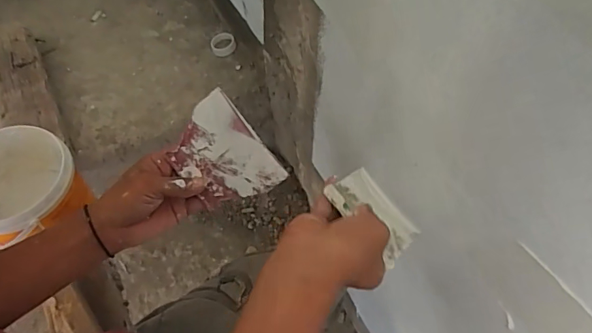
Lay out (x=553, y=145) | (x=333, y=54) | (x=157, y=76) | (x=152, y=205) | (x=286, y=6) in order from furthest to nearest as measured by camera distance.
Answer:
(x=157, y=76), (x=286, y=6), (x=333, y=54), (x=152, y=205), (x=553, y=145)

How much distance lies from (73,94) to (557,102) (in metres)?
0.866

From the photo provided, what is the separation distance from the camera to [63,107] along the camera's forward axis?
0.878 m

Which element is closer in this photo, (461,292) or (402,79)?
(402,79)

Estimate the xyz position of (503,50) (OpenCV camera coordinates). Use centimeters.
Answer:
(16.3, -9.2, 35.8)

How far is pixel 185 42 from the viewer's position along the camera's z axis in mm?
998

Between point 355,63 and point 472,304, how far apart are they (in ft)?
1.051

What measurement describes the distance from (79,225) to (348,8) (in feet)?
1.353

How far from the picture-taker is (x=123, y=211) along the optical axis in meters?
0.470

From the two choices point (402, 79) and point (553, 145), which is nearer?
point (553, 145)

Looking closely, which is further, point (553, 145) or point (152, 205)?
point (152, 205)

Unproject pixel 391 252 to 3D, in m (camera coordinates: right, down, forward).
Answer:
(0.096, 0.087, 0.471)

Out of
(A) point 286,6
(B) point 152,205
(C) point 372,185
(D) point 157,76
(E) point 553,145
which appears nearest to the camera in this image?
(E) point 553,145

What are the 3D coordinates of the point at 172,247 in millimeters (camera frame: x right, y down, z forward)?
(-277, 179, 991)

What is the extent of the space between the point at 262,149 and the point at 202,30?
0.636 metres

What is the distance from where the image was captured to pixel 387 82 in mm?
524

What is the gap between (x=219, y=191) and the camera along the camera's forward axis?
20.38 inches

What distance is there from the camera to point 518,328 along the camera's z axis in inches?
19.13

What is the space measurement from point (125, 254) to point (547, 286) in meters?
0.821

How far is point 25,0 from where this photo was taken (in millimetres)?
1080

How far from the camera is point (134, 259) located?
0.972 metres

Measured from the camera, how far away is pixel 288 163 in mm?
1063

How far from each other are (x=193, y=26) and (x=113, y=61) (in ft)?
0.664
